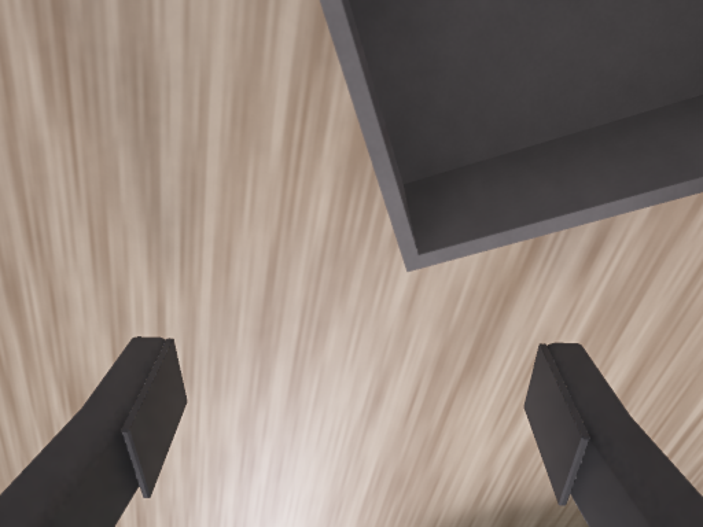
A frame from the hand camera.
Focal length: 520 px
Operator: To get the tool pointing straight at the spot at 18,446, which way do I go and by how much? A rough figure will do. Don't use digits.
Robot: Left: eleven centimetres, then down: five centimetres.
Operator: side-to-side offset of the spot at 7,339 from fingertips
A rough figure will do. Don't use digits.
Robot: Left: ten centimetres.
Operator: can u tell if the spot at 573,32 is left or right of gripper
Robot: Right.
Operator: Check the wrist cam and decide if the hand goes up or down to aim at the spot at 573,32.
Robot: Up.
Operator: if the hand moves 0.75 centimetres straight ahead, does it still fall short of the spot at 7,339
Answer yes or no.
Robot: Yes.
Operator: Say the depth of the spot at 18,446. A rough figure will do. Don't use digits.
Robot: Seventeen centimetres.
